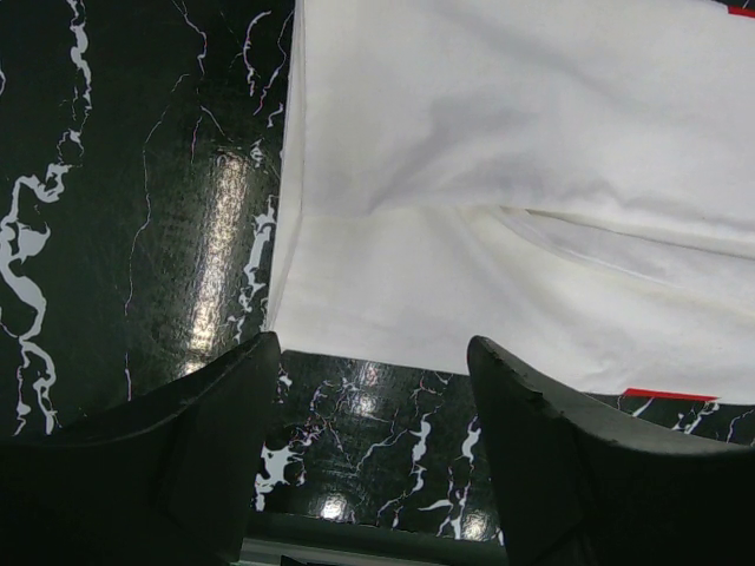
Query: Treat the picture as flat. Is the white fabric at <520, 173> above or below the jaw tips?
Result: above
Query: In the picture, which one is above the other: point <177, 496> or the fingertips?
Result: the fingertips
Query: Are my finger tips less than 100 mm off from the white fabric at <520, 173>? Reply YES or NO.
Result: NO
